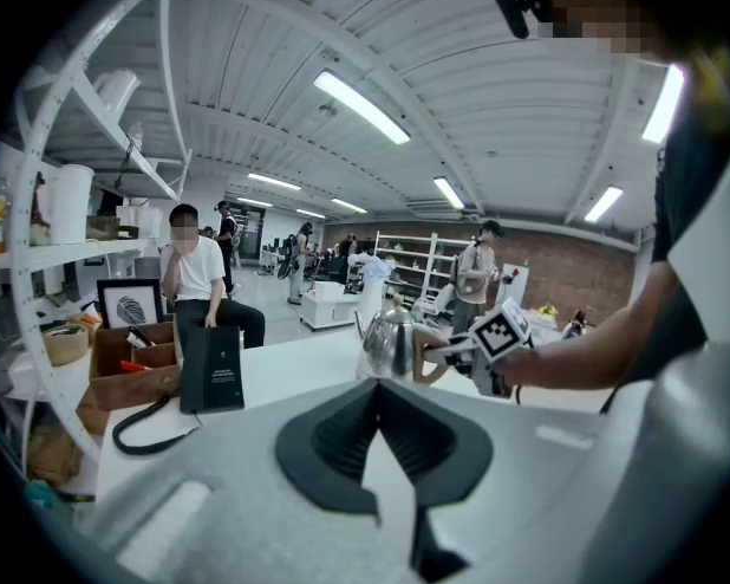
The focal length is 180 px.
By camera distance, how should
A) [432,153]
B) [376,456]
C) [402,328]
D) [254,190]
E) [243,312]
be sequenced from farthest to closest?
[254,190] > [432,153] > [243,312] > [402,328] > [376,456]

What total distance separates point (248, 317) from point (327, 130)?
276.0 centimetres

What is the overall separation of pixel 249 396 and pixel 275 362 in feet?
0.455

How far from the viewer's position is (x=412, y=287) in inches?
173.56

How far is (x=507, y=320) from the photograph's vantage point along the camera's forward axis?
21.6cm

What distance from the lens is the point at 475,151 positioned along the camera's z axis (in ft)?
6.228

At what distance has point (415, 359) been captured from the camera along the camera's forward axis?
1.182ft

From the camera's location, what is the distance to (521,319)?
8.87 inches

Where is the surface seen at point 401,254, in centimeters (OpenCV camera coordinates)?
(97.6, -101.4, 471.7)

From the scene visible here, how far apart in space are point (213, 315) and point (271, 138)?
274.4cm

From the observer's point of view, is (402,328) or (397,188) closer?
(402,328)

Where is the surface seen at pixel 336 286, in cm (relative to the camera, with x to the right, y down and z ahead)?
(-37.9, -7.0, 231.4)

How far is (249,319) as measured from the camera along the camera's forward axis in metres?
1.122

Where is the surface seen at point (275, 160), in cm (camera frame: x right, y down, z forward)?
(-190.0, -277.9, 304.5)

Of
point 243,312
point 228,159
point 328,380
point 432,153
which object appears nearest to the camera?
point 328,380

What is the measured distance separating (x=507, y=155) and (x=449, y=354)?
10.007 ft

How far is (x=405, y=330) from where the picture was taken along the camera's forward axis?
0.359 meters

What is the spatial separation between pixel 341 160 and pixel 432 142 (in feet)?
5.947

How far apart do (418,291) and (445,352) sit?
4.279m

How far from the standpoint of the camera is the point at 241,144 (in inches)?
92.82

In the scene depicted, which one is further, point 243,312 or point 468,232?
point 468,232

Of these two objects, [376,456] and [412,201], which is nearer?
[376,456]

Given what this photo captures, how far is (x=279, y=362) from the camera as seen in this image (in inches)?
17.25
